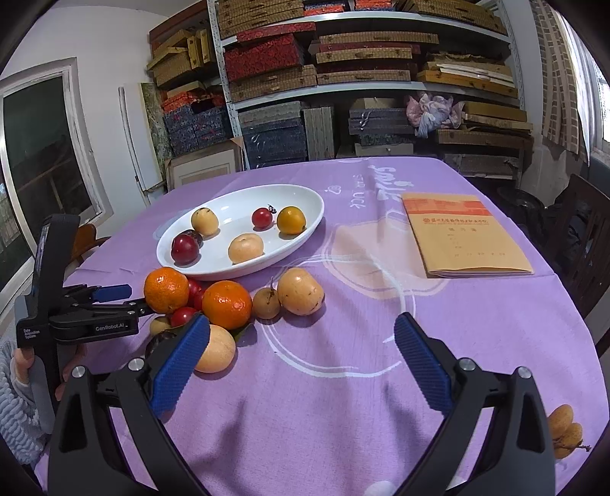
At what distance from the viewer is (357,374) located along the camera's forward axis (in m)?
0.153

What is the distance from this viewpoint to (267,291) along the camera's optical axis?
0.697 feet

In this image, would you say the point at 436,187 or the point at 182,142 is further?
the point at 182,142

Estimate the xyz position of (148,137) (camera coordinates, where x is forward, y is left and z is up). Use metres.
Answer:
(1.272, 1.101, 0.817)

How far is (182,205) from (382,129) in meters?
1.127

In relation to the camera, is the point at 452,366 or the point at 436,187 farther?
the point at 436,187

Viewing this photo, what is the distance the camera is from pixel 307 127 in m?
1.260

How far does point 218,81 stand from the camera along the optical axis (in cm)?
152.3

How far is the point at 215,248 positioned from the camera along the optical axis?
12.71 inches

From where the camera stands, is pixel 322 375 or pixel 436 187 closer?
pixel 322 375

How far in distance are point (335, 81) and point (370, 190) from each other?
102.5 centimetres

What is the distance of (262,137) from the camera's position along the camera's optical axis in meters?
1.327

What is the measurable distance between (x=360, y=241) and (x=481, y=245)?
0.162m

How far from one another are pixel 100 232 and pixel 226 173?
0.904 m

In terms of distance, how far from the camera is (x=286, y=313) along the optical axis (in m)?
0.215

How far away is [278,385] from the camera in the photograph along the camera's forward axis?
0.156m

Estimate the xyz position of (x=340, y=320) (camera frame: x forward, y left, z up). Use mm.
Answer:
(198, -34, -61)

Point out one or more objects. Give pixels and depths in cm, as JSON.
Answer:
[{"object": "orange", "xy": [227, 304], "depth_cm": 19.0}, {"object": "bench", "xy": [477, 343], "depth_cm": 14.3}]
